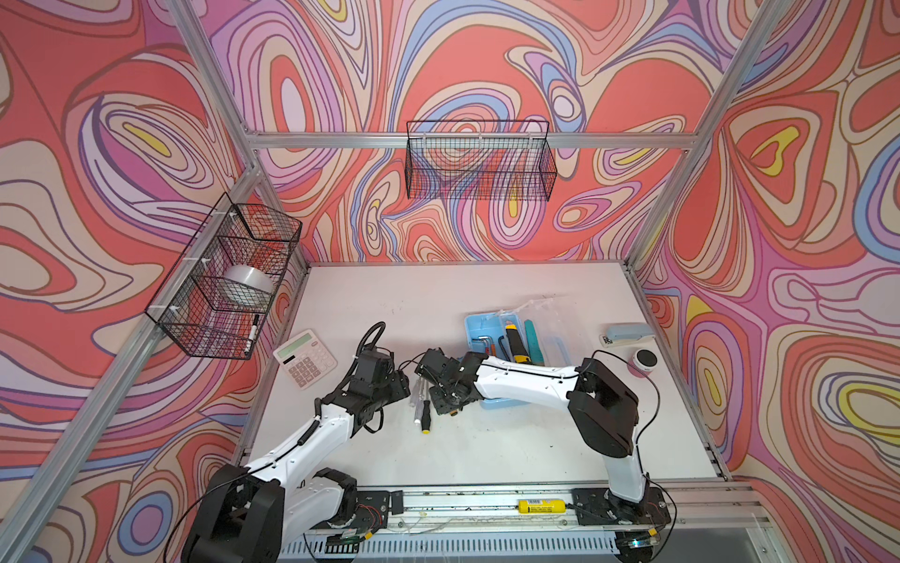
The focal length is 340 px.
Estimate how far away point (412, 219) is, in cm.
115.2
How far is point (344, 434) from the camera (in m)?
0.58
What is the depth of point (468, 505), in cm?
76.2
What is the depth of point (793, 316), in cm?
67.3
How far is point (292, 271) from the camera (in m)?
1.22
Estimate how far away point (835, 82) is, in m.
0.60
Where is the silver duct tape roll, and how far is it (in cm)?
(249, 287), 71.1 cm
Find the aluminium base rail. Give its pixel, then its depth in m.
(731, 506), 0.769 m
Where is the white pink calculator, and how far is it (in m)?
(307, 359), 0.965 m
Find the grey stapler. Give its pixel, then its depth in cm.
(618, 334), 98.4 cm
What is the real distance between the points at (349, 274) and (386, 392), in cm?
64.2
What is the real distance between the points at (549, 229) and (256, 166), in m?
0.91
